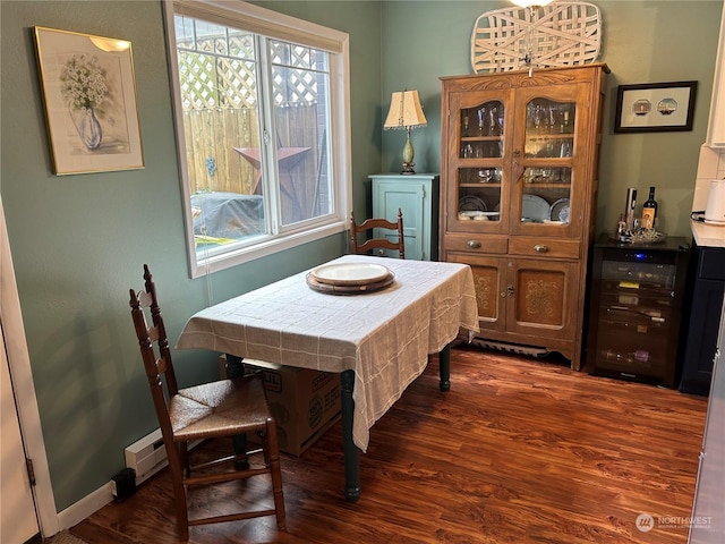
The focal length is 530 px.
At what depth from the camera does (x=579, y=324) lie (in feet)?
11.2

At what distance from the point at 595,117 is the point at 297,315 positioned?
7.27 ft

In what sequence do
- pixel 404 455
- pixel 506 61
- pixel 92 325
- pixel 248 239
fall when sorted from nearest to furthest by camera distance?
pixel 92 325 → pixel 404 455 → pixel 248 239 → pixel 506 61

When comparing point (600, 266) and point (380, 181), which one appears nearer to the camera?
point (600, 266)

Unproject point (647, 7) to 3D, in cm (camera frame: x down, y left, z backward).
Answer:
(-163, -176, -328)

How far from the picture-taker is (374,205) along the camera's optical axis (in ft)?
13.3

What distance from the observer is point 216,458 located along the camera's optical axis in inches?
101

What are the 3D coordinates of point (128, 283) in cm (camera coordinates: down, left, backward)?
(5, 100, -228)

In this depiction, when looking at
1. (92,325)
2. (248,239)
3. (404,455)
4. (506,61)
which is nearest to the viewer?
(92,325)

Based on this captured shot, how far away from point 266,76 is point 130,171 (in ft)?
3.85

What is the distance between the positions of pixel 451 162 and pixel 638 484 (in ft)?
7.28

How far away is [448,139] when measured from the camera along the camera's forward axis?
362cm

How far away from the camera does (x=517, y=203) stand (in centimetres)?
349

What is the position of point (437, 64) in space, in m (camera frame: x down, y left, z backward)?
(-1.56, -0.56, -3.97)

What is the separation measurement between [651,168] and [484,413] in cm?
195

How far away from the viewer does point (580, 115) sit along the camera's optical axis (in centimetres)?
321

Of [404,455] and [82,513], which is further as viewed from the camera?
[404,455]

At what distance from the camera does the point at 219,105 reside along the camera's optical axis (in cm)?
280

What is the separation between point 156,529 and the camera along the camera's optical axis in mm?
2096

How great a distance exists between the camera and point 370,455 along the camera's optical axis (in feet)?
8.38

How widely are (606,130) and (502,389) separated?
1.83 m

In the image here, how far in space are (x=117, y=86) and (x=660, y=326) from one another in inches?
124

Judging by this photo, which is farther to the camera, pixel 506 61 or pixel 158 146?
pixel 506 61
